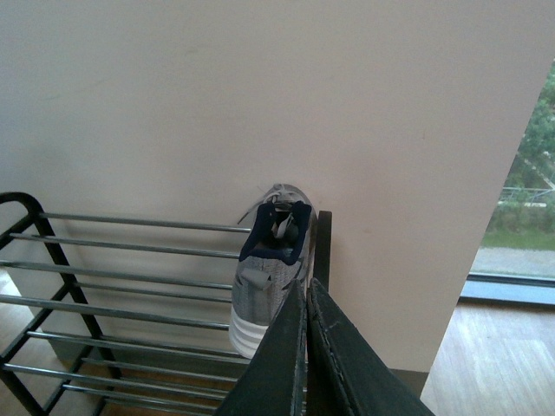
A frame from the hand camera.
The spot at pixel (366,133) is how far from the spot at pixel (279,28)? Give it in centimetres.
17.3
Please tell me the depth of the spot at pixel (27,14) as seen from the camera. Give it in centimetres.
44.1
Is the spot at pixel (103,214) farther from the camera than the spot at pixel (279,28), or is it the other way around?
spot at pixel (103,214)
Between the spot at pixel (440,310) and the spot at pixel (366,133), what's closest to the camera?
spot at pixel (366,133)
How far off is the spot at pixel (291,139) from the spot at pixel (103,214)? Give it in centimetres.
35.5
